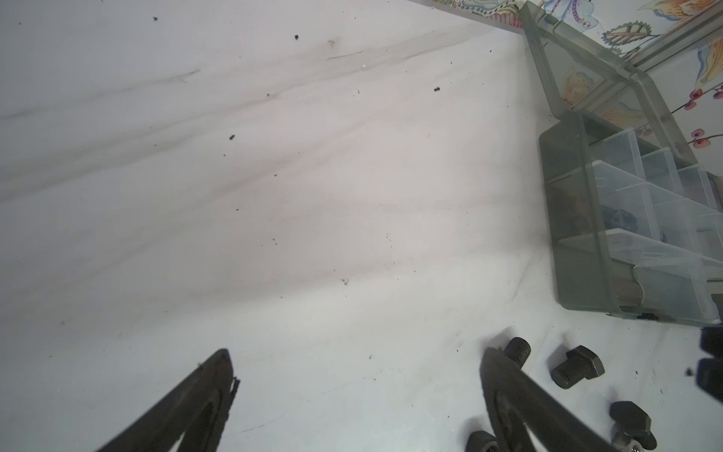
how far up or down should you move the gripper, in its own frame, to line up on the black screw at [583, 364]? Shift 11.8 centimetres down.
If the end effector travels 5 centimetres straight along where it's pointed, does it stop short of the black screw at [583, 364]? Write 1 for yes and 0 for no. 1
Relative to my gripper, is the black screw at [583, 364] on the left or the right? The black screw at [583, 364]? right.
